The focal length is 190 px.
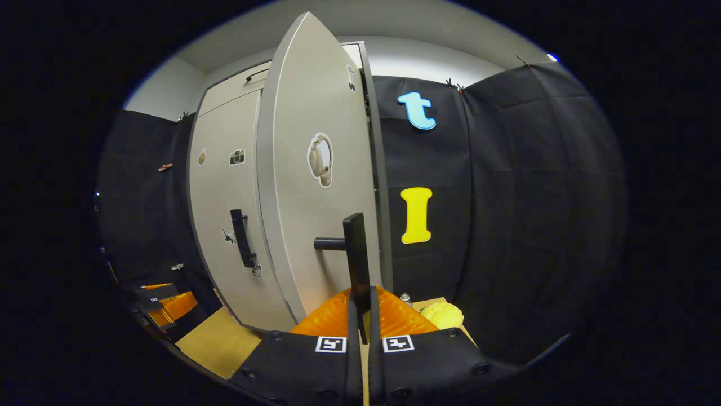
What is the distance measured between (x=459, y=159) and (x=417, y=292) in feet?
2.04

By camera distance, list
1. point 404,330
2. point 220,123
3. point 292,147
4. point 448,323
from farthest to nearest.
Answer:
point 448,323, point 220,123, point 292,147, point 404,330

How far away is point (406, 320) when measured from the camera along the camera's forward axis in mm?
78

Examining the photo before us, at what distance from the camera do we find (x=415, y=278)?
0.63 meters

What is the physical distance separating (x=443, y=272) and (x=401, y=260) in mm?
213

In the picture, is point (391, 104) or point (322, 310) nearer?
point (322, 310)

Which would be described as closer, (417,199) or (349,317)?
(349,317)

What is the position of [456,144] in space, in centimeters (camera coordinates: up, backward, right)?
(27.3, -58.7, 36.3)

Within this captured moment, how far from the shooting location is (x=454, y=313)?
245 mm

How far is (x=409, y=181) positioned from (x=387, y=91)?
0.39 metres

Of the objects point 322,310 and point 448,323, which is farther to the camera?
point 448,323

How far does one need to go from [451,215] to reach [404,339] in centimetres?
64.4

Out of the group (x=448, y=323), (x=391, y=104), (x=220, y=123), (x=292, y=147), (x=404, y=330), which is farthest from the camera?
(x=391, y=104)

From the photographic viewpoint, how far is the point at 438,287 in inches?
25.79

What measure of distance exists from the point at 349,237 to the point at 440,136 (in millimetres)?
644

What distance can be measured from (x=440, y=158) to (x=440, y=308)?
0.54 metres

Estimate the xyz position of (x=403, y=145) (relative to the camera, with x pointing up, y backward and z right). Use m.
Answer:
(0.236, -0.561, 0.137)

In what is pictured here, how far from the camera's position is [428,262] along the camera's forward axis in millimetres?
630

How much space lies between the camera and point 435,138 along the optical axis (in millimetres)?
572

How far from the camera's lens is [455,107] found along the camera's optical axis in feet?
1.87

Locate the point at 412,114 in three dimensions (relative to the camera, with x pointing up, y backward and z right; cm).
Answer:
(37.2, -54.5, 18.0)

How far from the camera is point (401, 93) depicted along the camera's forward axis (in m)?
0.54

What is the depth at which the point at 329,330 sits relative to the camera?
70 millimetres
